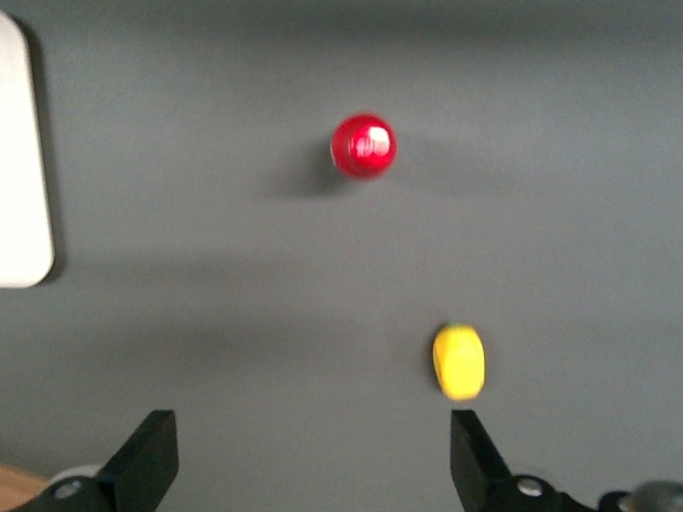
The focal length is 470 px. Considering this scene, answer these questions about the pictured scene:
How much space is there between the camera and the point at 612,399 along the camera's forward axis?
1.767ft

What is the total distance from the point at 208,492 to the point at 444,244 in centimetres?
40.1

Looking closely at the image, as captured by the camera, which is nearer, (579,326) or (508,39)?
(508,39)

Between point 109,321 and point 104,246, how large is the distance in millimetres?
83

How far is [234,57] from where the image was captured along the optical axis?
1.465ft

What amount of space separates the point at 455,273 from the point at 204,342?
0.925ft

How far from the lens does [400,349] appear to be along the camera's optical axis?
515mm

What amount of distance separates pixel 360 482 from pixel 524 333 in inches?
10.24

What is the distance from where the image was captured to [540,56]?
45.3cm

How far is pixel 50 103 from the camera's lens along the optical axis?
0.450 m

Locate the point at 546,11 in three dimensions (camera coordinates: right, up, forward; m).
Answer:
(0.196, 0.234, 0.445)

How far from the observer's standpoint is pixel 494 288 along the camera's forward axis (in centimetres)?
50.4

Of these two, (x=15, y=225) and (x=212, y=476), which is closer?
(x=15, y=225)

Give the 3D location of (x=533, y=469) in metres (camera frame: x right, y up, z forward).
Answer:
(0.232, -0.257, 0.556)

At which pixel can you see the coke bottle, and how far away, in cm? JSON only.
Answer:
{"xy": [363, 146], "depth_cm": 30.0}

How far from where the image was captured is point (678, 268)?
1.663 feet

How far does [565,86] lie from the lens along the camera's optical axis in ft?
1.510

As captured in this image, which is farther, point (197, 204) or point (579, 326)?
point (579, 326)
